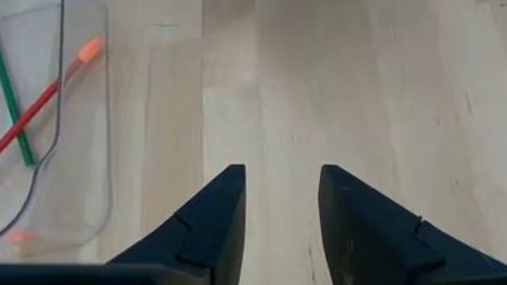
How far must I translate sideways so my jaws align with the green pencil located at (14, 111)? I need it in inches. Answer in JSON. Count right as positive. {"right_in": -8.3}
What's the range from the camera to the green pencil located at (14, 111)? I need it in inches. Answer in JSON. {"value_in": 14.1}
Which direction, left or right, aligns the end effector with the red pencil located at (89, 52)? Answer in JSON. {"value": "left"}
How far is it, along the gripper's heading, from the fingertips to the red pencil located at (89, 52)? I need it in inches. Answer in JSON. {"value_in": 10.4}
